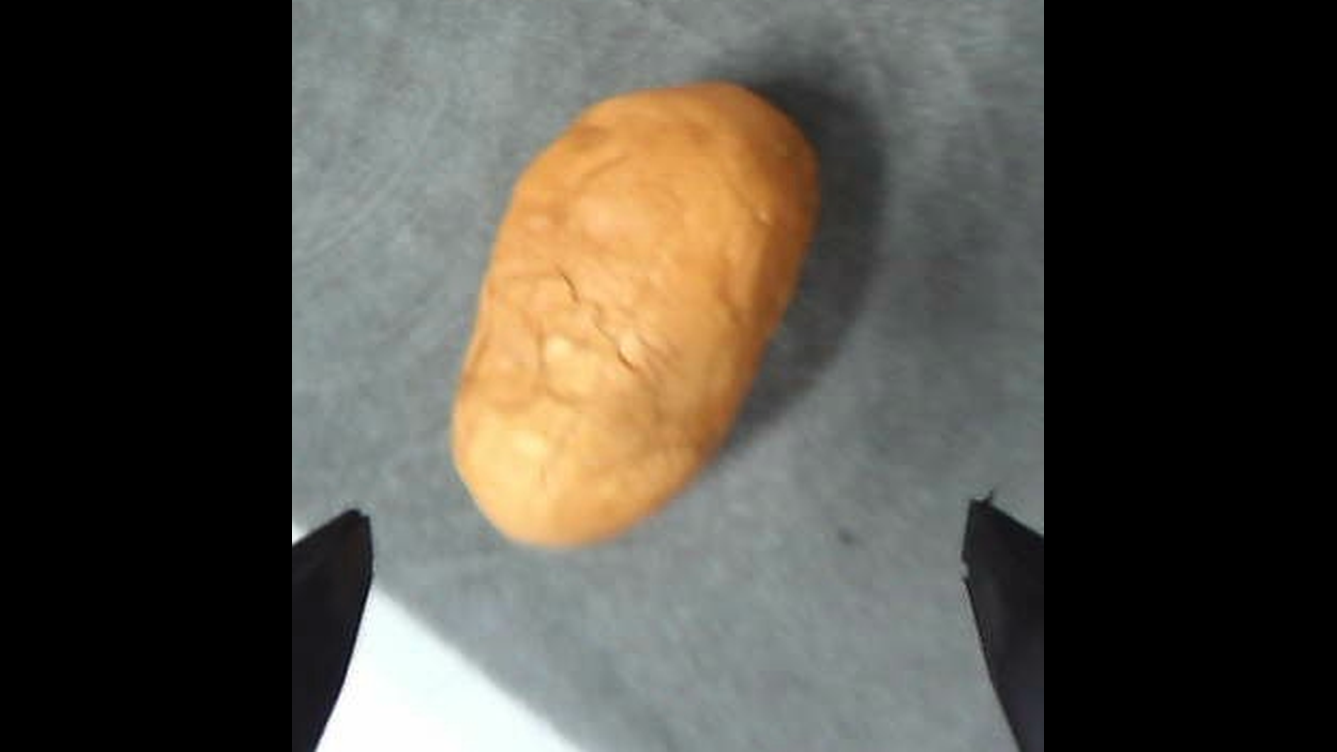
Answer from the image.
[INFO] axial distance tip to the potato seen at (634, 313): 1.7 in.
